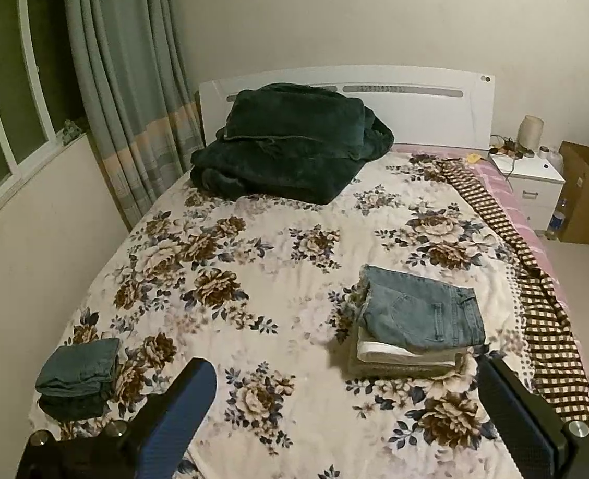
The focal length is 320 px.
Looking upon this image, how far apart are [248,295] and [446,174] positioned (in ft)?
3.771

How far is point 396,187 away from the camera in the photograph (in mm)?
1444

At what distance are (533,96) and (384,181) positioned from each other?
1250mm

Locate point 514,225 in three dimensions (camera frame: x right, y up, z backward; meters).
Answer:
(0.924, 0.079, -1.125)

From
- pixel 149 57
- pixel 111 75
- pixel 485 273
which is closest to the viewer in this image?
pixel 485 273

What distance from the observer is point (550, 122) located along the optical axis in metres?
1.541

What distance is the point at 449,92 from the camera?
1638 millimetres

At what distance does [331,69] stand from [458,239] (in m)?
1.302

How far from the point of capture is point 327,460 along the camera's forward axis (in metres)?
0.613

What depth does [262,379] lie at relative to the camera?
801mm

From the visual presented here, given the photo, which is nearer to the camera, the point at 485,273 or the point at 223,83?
the point at 485,273

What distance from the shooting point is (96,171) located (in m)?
1.461

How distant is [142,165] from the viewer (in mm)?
1671

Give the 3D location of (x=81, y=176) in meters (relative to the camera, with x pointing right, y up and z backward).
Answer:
(-1.107, 0.338, -1.358)

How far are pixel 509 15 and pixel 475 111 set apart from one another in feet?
2.299

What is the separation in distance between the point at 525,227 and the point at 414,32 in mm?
1267

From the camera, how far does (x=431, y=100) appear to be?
1.671 metres

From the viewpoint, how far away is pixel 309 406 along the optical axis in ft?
2.369

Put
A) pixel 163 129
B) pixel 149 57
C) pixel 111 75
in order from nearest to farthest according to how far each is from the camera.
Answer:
pixel 111 75 < pixel 149 57 < pixel 163 129

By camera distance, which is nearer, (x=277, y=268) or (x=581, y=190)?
(x=277, y=268)

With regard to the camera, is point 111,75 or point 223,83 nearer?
point 111,75

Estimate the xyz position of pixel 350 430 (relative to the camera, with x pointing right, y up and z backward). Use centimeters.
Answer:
(12.0, -45.5, -65.5)

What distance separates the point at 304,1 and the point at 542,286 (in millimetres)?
1906
